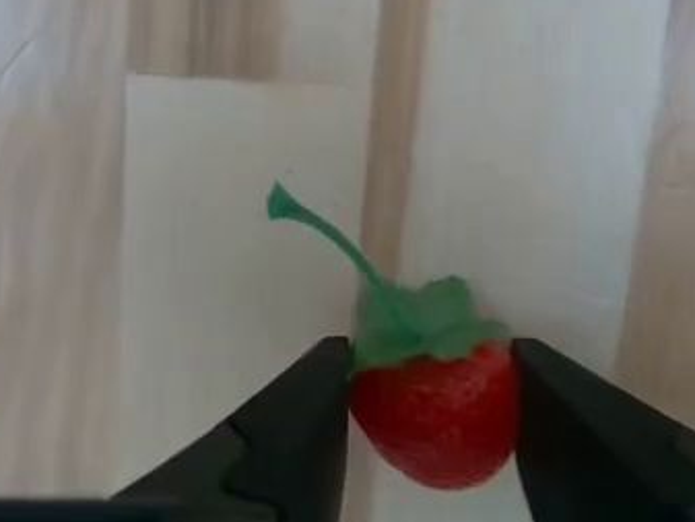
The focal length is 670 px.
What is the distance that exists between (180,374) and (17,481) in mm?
44

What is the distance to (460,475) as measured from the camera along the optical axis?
102 mm

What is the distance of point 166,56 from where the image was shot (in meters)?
0.116

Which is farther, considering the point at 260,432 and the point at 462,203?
the point at 462,203

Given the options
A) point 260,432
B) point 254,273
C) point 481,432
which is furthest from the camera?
point 254,273

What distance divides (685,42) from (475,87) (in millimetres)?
31

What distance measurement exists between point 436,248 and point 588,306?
0.086 ft

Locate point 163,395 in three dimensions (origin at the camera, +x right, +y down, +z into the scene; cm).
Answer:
(-3.4, 2.5, 12.6)

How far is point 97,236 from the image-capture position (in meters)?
0.124

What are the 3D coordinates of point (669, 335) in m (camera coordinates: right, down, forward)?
(0.051, 0.012, 0.105)

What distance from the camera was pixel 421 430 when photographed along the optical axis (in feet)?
0.326

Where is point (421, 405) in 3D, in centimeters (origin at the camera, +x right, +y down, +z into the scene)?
(1.1, 2.1, 9.9)

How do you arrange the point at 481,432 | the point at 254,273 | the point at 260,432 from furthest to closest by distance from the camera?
1. the point at 254,273
2. the point at 481,432
3. the point at 260,432

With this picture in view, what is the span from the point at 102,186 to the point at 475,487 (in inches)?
3.33

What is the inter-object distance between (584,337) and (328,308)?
4.3 centimetres

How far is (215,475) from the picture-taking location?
0.063 m

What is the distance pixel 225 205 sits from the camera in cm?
11.7

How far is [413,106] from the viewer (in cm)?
10.8

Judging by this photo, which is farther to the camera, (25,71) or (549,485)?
(25,71)

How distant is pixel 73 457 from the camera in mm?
132

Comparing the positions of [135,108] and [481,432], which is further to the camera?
[135,108]

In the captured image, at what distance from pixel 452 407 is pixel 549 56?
0.055 metres

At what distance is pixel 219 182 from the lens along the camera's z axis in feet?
0.384
